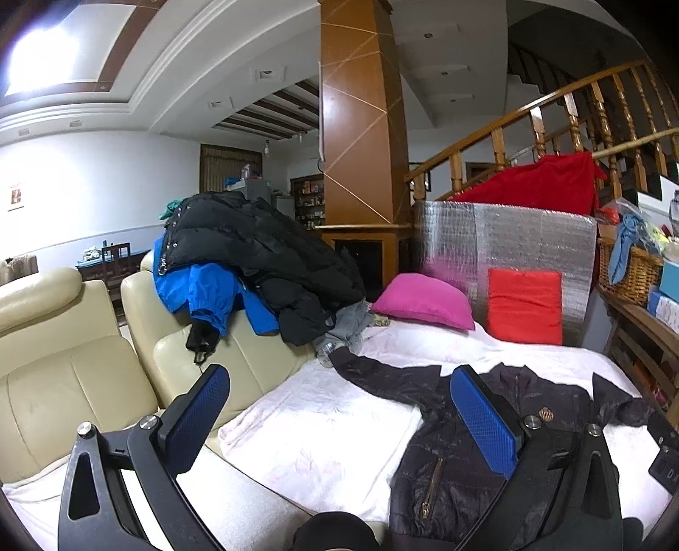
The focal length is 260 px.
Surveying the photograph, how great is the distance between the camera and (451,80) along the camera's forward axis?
2.400m

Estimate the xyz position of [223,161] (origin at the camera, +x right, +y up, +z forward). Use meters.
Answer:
(-2.057, 2.338, 3.913)

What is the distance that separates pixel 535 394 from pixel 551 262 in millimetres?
786

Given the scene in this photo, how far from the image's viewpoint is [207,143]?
3.565 meters

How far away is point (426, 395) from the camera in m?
0.561

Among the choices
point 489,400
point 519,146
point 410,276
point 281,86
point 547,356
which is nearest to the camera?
point 489,400

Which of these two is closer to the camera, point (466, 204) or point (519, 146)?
point (466, 204)

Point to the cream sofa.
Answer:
(63, 381)

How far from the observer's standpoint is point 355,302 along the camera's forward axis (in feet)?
3.277

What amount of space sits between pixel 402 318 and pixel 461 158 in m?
0.917

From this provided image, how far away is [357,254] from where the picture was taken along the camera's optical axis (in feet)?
4.109

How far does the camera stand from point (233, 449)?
0.504 meters

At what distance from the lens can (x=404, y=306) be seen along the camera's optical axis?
3.051ft

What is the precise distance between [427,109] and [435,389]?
166.92 inches

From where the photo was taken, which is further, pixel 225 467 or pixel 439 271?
pixel 439 271

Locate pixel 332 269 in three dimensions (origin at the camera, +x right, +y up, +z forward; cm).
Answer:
(-2.4, 7.9, 90.7)

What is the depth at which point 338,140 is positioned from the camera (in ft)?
3.822

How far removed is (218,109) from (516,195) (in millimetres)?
3635

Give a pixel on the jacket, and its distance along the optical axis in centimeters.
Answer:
[449, 457], 40.8 centimeters
